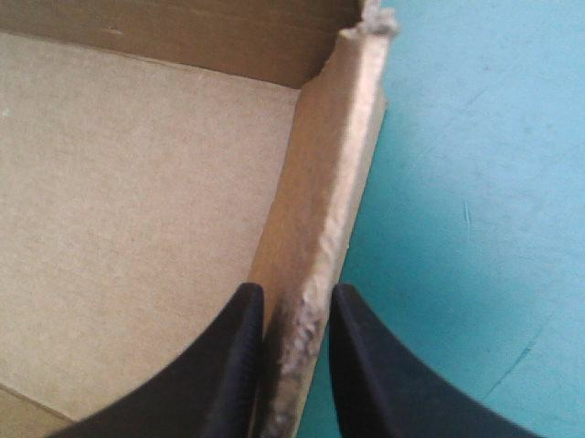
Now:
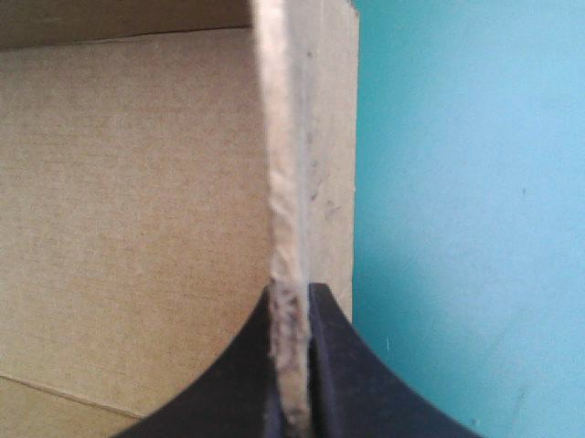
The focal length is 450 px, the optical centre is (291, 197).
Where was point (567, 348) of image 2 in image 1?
out of view
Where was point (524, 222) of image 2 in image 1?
out of view
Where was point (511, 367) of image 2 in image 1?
out of view
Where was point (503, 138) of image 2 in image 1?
out of view
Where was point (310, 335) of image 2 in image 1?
on the gripper
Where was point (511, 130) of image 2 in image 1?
out of view
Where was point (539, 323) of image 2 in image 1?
out of view
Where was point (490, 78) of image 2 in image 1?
out of view
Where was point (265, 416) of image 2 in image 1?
on the gripper
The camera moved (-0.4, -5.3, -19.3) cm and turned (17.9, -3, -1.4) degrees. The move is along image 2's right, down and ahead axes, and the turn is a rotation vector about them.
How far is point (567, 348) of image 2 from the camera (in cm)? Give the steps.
In image 1: out of view, so can't triangulate
Depth by eye ≈ 32.2 cm
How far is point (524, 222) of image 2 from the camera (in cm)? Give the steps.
In image 1: out of view, so can't triangulate
Depth by eye ≈ 35.3 cm
